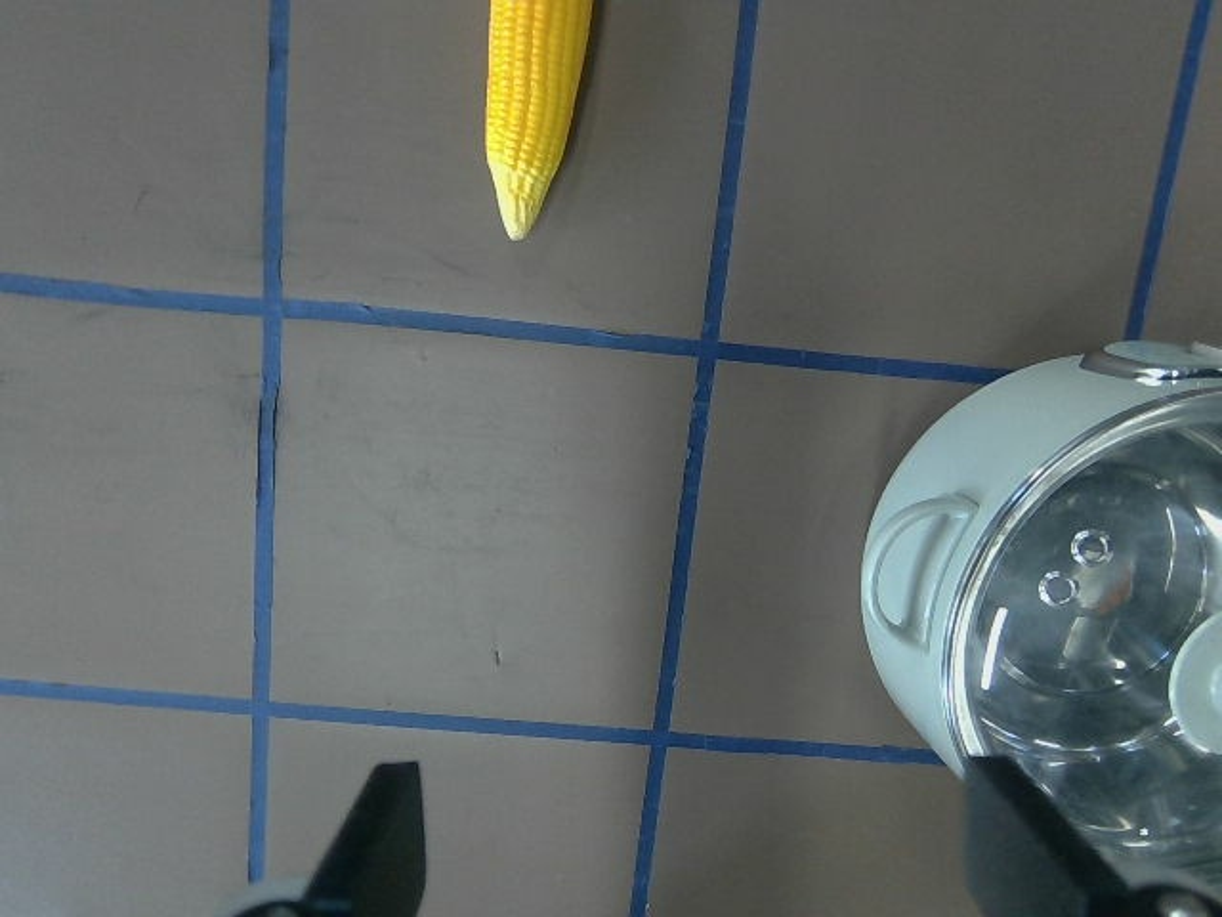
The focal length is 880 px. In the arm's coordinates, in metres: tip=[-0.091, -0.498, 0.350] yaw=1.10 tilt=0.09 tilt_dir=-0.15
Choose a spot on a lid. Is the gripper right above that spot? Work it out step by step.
Lid: at (1089, 631)
Going straight down, the gripper lands at: (620, 448)
Error right in the image ≈ 0.253 m
Error up in the image ≈ -0.099 m
Image right, in the arm's axes = (cos(yaw), sin(yaw)) = (cos(1.10), sin(1.10)) = (0.454, 0.891)
Image up, in the arm's axes = (-sin(yaw), cos(yaw)) = (-0.891, 0.454)
Move = error right × image right + error up × image up = 0.253 × (0.454, 0.891) + (-0.099) × (-0.891, 0.454) = (0.203, 0.180) m
Target = tip + move = (-0.091, -0.498) + (0.203, 0.180) = (0.112, -0.318) m
Length of the move = √(0.203² + 0.180²) = 0.271 m
Lined up (within 0.02 m)? 0.271 ≥ 0.02, so no
